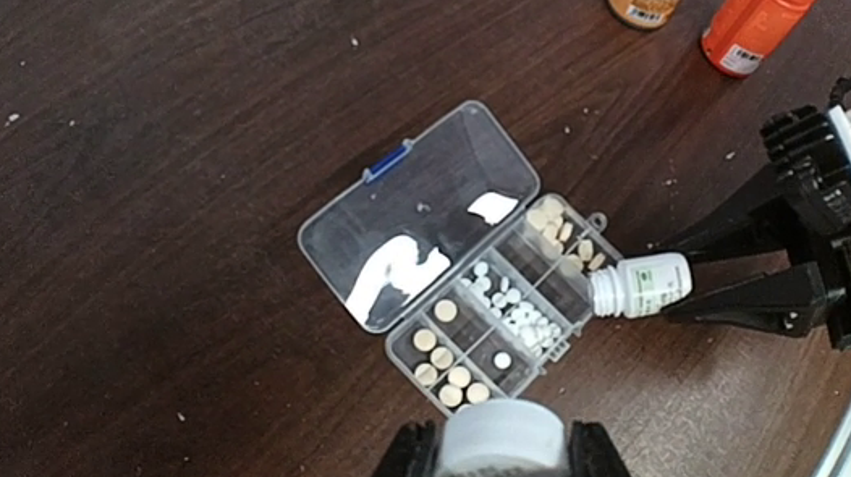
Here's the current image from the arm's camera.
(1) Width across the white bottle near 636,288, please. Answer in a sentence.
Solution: The real width of the white bottle near 636,288 is roughly 2.7 centimetres.
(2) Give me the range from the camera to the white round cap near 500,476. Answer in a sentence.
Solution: The depth of the white round cap near 500,476 is 7.7 centimetres.
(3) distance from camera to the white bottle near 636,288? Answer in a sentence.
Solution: From the lens, the white bottle near 636,288 is about 24.6 centimetres away.
